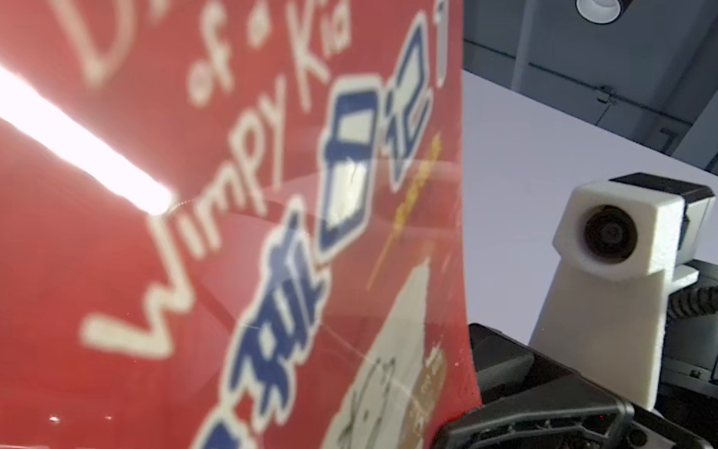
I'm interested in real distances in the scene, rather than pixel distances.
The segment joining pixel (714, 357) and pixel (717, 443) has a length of 3.6 cm.
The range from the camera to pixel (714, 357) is 28.8 cm.
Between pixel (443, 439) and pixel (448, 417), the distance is 0.8 cm.
